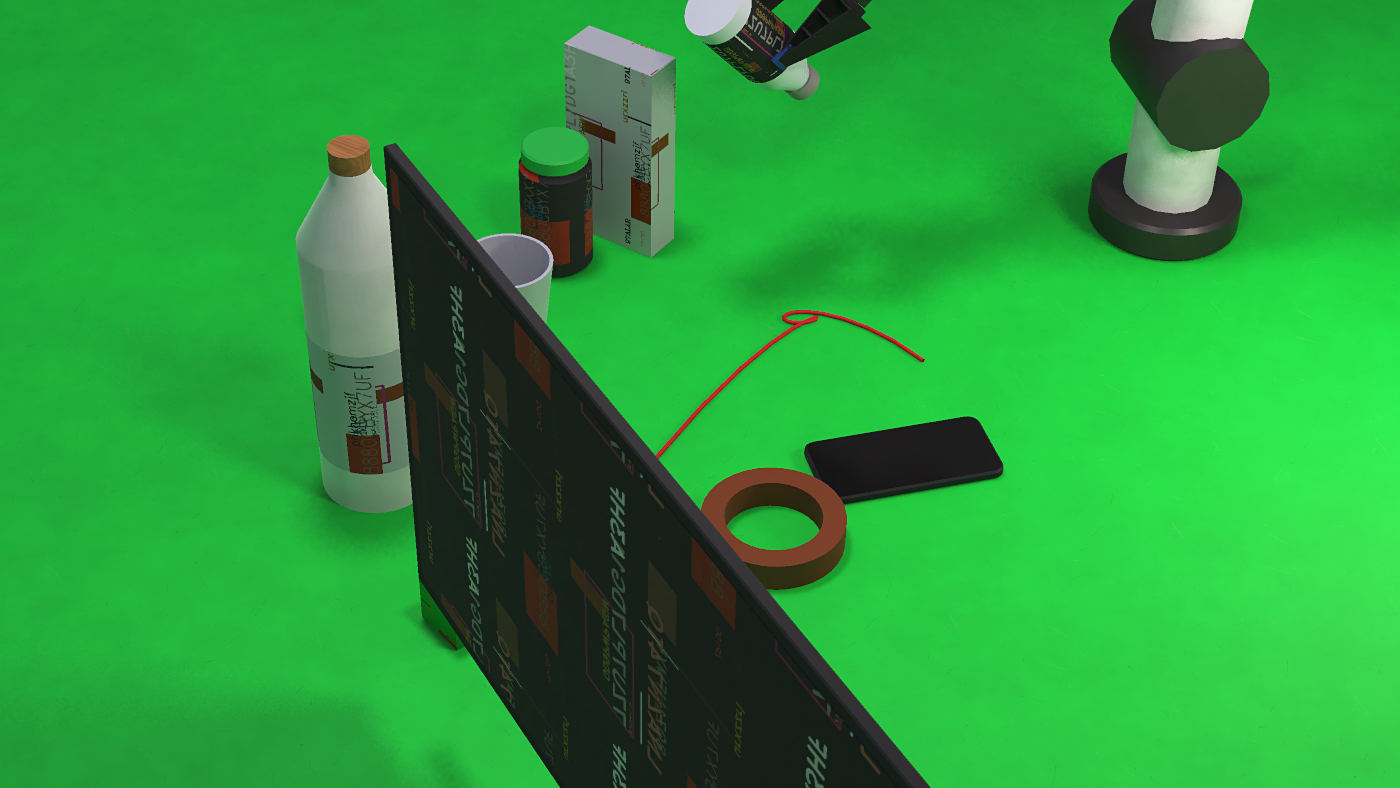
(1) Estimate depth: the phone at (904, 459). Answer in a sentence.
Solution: That's 189 centimeters.
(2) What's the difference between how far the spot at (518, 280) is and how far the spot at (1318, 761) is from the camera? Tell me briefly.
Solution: 32 centimeters farther.
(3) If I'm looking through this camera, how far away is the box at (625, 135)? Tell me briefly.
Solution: Estimated at 204 centimeters.
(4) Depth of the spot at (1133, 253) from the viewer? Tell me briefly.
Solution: Depth: 212 centimeters.
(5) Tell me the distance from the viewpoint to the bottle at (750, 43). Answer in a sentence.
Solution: It's roughly 190 centimeters from the lens.
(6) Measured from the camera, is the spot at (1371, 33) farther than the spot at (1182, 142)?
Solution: Yes
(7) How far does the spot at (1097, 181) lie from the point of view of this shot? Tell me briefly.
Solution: Roughly 215 centimeters from the viewpoint.
